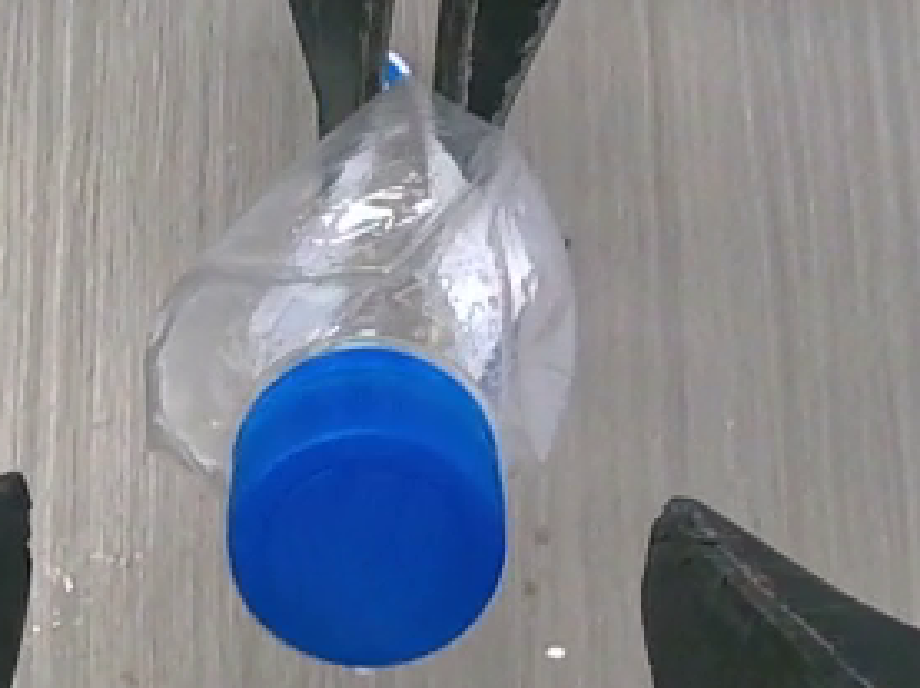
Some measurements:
Would the dark blue cap at pixel 367,473 turn out too wide for fingers spreading to 1.2 centimeters? (yes/no)
Yes.
Which vertical direction in the image is the bottle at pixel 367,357 from the dark blue cap at pixel 367,473? Answer up or down.
Up.
